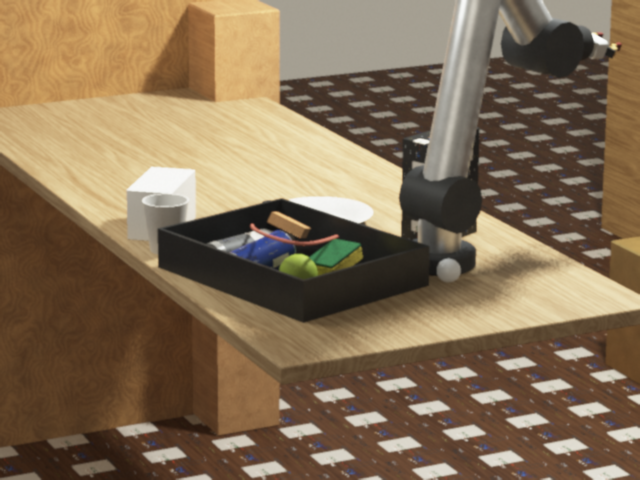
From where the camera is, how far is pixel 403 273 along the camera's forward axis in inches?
156.49

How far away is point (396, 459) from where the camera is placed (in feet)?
17.814

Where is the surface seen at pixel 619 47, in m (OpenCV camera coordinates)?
(0.570, -0.366, 4.284)

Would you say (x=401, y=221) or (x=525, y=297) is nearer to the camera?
(x=525, y=297)

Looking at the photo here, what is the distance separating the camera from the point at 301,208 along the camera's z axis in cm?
424.0

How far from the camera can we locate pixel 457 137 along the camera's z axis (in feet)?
13.270

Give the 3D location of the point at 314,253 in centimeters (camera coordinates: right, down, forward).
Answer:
(-1.0, 2.5, 419.3)

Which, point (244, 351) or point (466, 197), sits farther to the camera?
point (466, 197)

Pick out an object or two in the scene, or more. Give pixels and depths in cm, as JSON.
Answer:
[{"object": "ball", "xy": [448, 270], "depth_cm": 402.1}]

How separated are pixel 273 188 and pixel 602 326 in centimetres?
96.5

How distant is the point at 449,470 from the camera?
5368 millimetres

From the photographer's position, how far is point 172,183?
4.294 m

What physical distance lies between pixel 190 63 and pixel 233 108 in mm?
231

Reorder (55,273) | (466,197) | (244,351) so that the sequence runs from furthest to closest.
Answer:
(55,273), (466,197), (244,351)

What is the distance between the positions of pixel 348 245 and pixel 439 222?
0.554 ft

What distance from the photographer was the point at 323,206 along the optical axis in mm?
4455

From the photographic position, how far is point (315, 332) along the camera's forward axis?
12.436ft

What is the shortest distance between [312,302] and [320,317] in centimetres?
3.7
